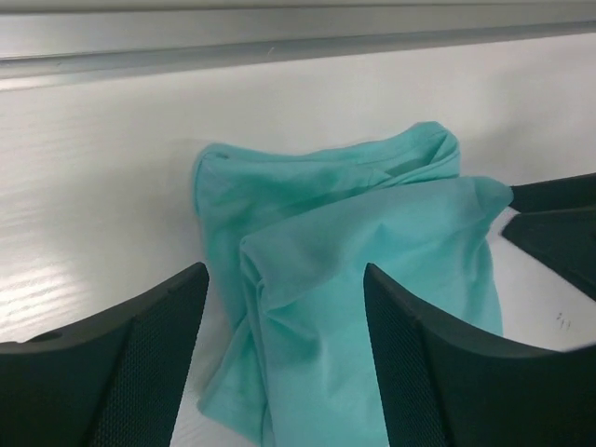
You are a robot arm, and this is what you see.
Question: Compute the distance along the gripper's forward axis from the finger tips to the teal cloth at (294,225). Answer in a sentence.
Answer: Depth-wise, along the approach, the teal cloth lies in front of the fingers by 4.0 centimetres.

Question: What left-right shift would put the TCP in line with the teal cloth? Answer in a sentence.
Answer: Centering the tool tip on the teal cloth calls for a sideways translation of 0.4 centimetres to the right.

